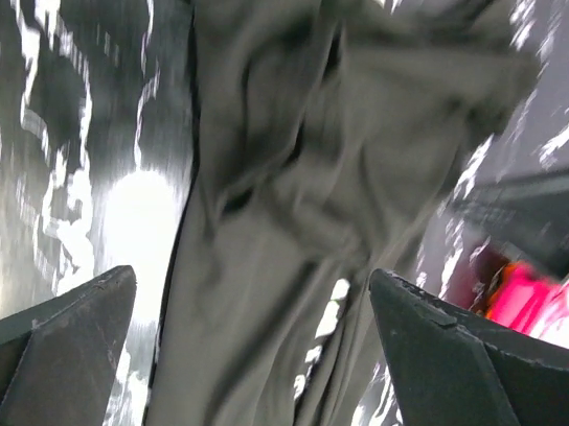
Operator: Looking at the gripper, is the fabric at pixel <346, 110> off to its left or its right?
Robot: I'd say right.
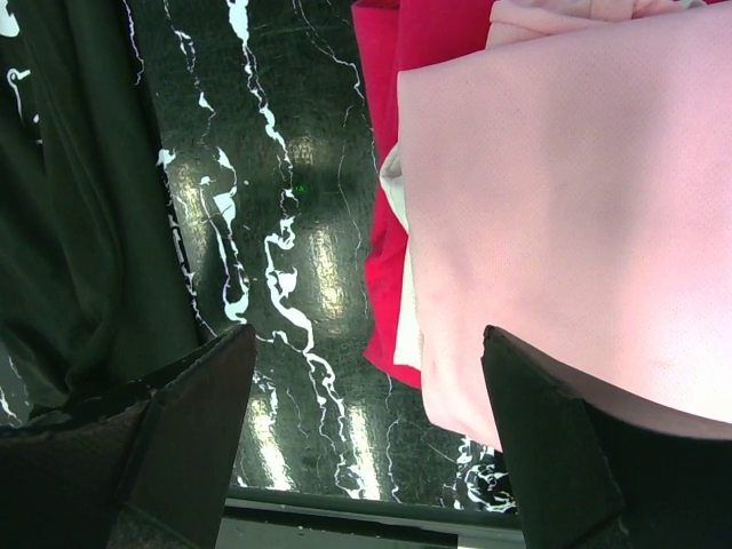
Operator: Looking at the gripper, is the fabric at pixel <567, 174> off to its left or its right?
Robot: I'd say right.
